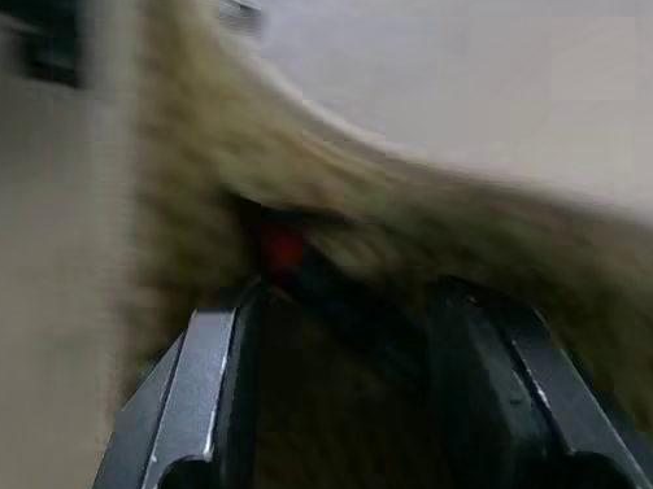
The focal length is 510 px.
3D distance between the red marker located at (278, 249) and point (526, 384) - 5 cm
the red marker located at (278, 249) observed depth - 10 cm
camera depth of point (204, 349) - 7 cm
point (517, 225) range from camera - 8 cm
